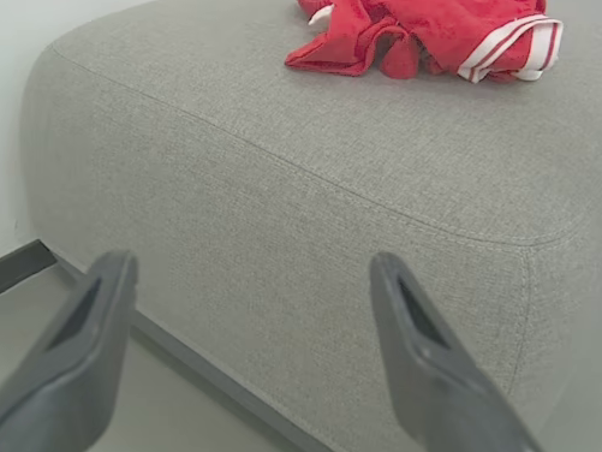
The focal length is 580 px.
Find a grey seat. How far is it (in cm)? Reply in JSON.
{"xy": [231, 165], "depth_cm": 44.3}
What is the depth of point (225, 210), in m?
0.448
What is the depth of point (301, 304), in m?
0.431
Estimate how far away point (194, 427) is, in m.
0.624
